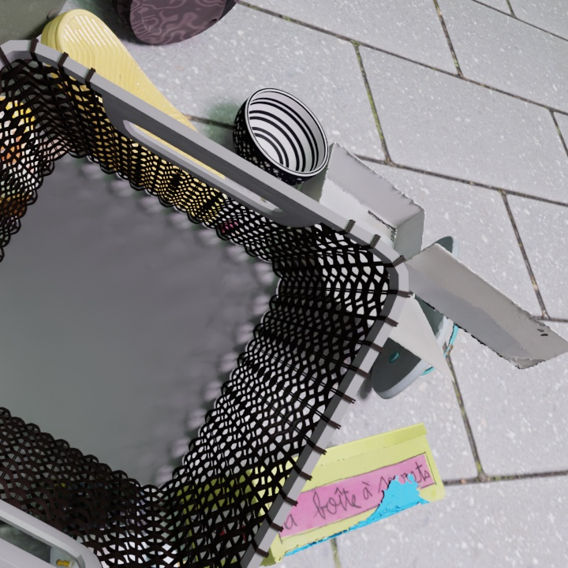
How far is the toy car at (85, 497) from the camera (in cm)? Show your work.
Edge pixels: (25, 510), (143, 495)
True size ≈ 9.7 cm
Size in pixels = √((143 - 25)² + (510 - 495)²) = 119 px
Focal length ≈ 720 px
Depth = focal length · true size / size in pixels = 720 · 9.7 / 119 = 58.7 cm
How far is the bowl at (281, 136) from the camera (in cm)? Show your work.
Edge pixels: (239, 109), (328, 162)
True size ≈ 12.4 cm
Size in pixels = √((328 - 239)² + (162 - 109)²) = 104 px
Depth = focal length · true size / size in pixels = 720 · 12.4 / 104 = 85.8 cm
